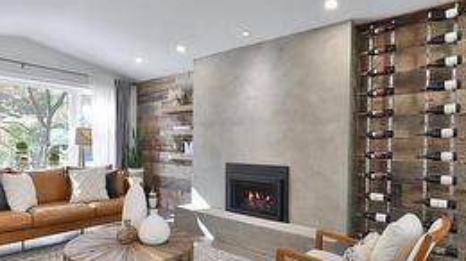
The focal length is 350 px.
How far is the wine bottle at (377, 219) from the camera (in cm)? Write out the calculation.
Opposite edges: (365, 213), (389, 222)
Actual size ≈ 24.2 cm
Apparent size = √((389 - 365)² + (222 - 213)²) = 26 px
Distance = focal length × actual size / apparent size = 350 × 24.2 / 26 = 325.8 cm
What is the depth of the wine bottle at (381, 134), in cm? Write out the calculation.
Opposite edges: (365, 136), (393, 133)
Actual size ≈ 27.0 cm
Apparent size = √((393 - 365)² + (136 - 133)²) = 28 px
Distance = focal length × actual size / apparent size = 350 × 27.0 / 28 = 337.5 cm
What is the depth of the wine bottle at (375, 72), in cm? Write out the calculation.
Opposite edges: (360, 75), (394, 70)
Actual size ≈ 33.7 cm
Apparent size = √((394 - 360)² + (75 - 70)²) = 34 px
Distance = focal length × actual size / apparent size = 350 × 33.7 / 34 = 346.9 cm
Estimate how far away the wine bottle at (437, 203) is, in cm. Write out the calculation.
Opposite edges: (422, 201), (456, 204)
Actual size ≈ 29.6 cm
Apparent size = √((456 - 422)² + (204 - 201)²) = 34 px
Distance = focal length × actual size / apparent size = 350 × 29.6 / 34 = 304.7 cm
